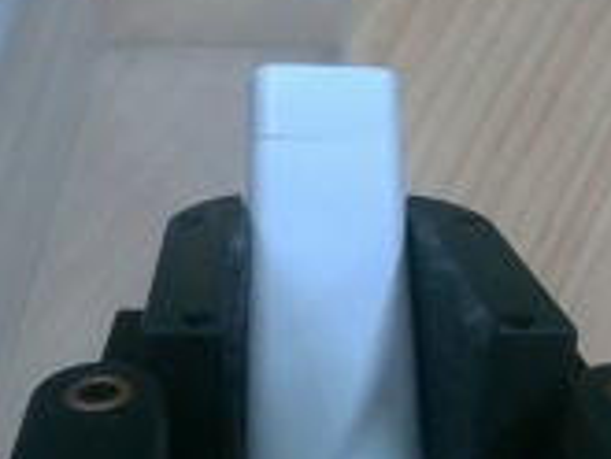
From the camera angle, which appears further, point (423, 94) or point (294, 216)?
point (423, 94)

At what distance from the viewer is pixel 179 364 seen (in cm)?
7.6

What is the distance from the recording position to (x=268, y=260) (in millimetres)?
98

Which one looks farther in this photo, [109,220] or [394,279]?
[109,220]

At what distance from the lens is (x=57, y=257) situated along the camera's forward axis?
0.186 m

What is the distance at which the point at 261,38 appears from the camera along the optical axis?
21.9 cm

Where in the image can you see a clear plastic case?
(20, 131)

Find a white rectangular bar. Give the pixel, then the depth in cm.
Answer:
(324, 257), 9.9 cm

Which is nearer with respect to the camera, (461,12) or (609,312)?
(609,312)

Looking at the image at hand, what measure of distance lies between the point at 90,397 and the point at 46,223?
126mm

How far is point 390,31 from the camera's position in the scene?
0.218 meters

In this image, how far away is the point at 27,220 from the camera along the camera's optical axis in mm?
191

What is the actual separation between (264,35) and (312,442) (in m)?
0.152

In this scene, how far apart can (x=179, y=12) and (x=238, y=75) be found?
0.029 meters

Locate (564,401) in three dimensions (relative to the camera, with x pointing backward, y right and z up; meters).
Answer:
(-0.076, 0.024, -0.016)

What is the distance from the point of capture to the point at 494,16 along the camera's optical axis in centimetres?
21.9

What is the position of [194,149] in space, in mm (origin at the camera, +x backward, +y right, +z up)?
(-200, -28, 20)

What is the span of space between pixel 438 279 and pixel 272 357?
21mm

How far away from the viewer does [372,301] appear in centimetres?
9.6
